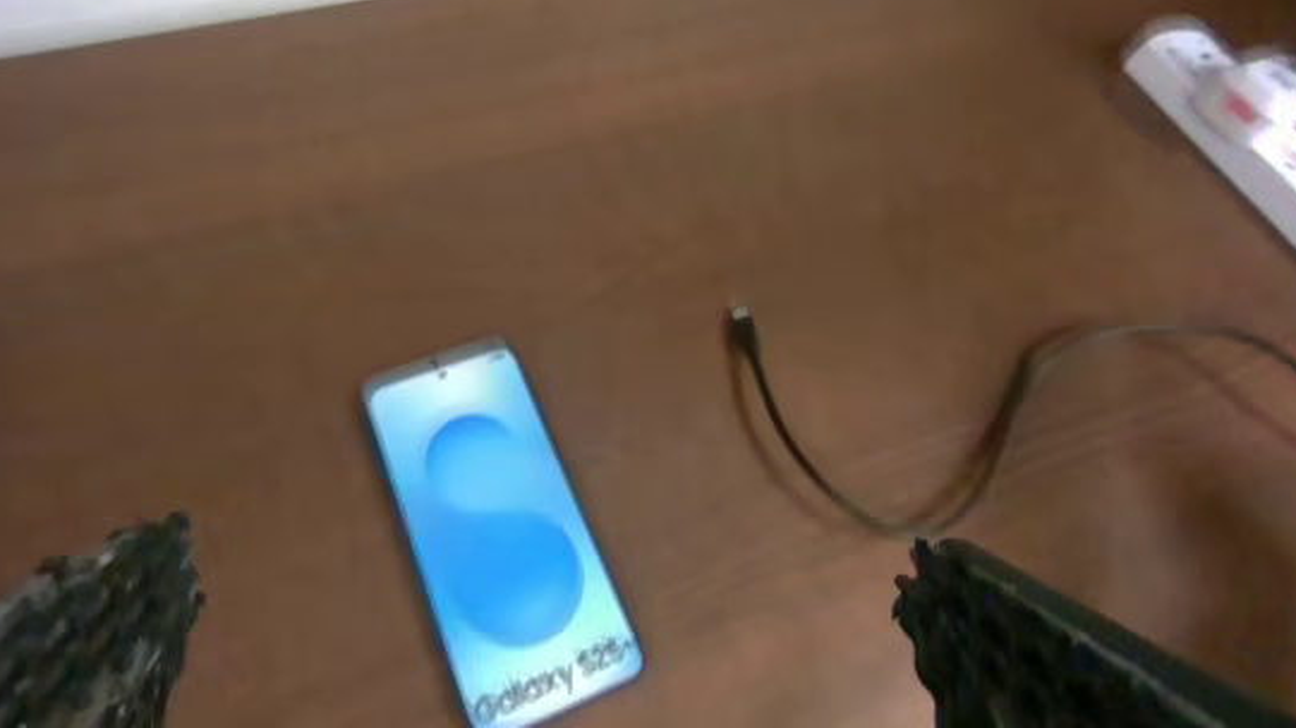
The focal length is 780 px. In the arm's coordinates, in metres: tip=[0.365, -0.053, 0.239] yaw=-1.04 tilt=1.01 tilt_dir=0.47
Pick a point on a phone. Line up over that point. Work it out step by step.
Phone: pixel (540, 640)
Where the gripper would land: (497, 711)
Gap right in the image ≈ 0.016 m
Gap up in the image ≈ 0.025 m
Image right, in the arm's axes = (cos(yaw), sin(yaw)) = (cos(-1.04), sin(-1.04)) = (0.506, -0.862)
Image up, in the arm's axes = (-sin(yaw), cos(yaw)) = (0.862, 0.506)
Move = gap right × image right + gap up × image up = 0.016 × (0.506, -0.862) + 0.025 × (0.862, 0.506) = (0.030, -0.001) m
Target = tip + move = (0.365, -0.053) + (0.030, -0.001) = (0.395, -0.054) m
Length of the move = √(0.030² + (-0.001)²) = 0.030 m
Already lined up (within 0.02 m)? 0.030 ≥ 0.02, so no
